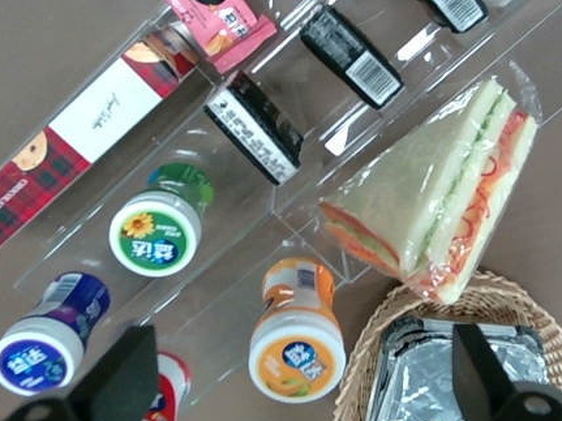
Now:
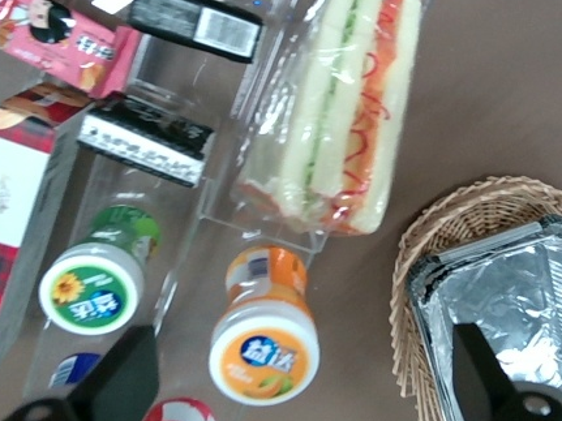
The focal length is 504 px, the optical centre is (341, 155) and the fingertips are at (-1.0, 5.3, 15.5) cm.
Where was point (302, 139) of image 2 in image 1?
[429, 210]
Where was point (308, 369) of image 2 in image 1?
[327, 385]
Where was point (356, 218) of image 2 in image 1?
[445, 290]
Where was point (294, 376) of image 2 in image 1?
[313, 385]
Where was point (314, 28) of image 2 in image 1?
[458, 117]
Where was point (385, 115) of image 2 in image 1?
[487, 213]
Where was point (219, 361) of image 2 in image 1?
[262, 350]
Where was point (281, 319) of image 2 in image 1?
[328, 337]
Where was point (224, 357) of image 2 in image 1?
[268, 348]
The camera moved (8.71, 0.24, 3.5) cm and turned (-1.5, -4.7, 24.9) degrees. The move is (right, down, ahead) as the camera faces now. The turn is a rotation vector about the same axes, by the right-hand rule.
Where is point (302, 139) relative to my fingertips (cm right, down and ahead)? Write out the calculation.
Same point in image 1: (429, 210)
Lens distortion: small
Without the rotation = (429, 210) rotated by (1.5, 4.7, -24.9) degrees = (483, 146)
Parallax in x = 483 − 302 = 181 px
Pixels from centre = 483 − 341 = 142 px
Depth = (focal length × move right − pixels from centre × move ahead) / parallax = (504 × 8.71 − 142 × 3.5) / 181 = (4389.84 − 497) / 181 = 3892.84 / 181 = 21.5 cm
Right of the camera = (x − centre x) × depth / focal length = (302 − 341) × 21.5 / 504 = -1.7 cm
Down from the camera = (y − centre y) × depth / focal length = (139 − 155) × 21.5 / 504 = -0.7 cm
Offset = (right, down, depth) − fingertips = (-1.7, -0.7, 21.5) − (-1.0, 5.3, 15.5) = (-0.7, -6.0, 6.0) cm
Between the fingers? no
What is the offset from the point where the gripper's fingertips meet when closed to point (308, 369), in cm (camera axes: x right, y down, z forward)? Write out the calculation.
Same point in image 1: (327, 385)
Lens distortion: small
Without the rotation = (327, 385) rotated by (1.5, 4.7, -24.9) degrees = (462, 347)
Parallax in x = 462 − 308 = 154 px
Pixels from centre = 462 − 341 = 121 px
Depth = (focal length × move right − pixels from centre × move ahead) / parallax = (504 × 8.71 − 121 × 3.5) / 154 = (4389.84 − 423.5) / 154 = 3966.34 / 154 = 25.8 cm
Right of the camera = (x − centre x) × depth / focal length = (308 − 341) × 25.8 / 504 = -1.7 cm
Down from the camera = (y − centre y) × depth / focal length = (369 − 155) × 25.8 / 504 = 11.0 cm
Offset = (right, down, depth) − fingertips = (-1.7, 11.0, 25.8) − (-1.0, 5.3, 15.5) = (-0.7, 5.7, 10.3) cm
Between the fingers? no
